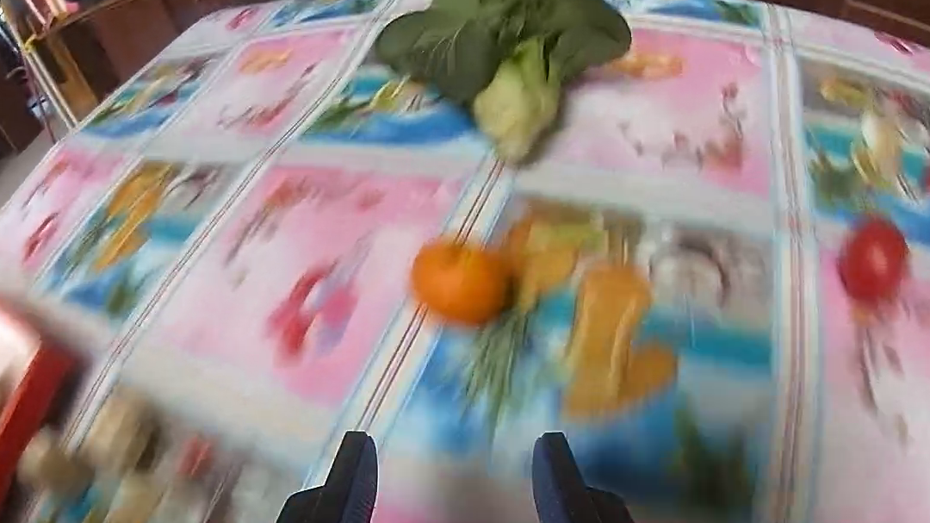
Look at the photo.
1. If the tomato at (875,252) stays put, which way does the green leafy vegetable at (506,34) go to reach it, right or left?
right
2. The green leafy vegetable at (506,34) doesn't move. Which direction in the frame, up or down, does the tomato at (875,252) have to travel to reach it?
up
3. For the tomato at (875,252), the stationary target, which direction must the orange at (459,280) be moved horizontally in the image?
right
4. Would a 2 centimetres gap between the fingers be too small for the orange at (459,280)?
yep
5. The green leafy vegetable at (506,34) stays put; to reach it, must the tomato at (875,252) move farther from the camera or closer to it?
farther
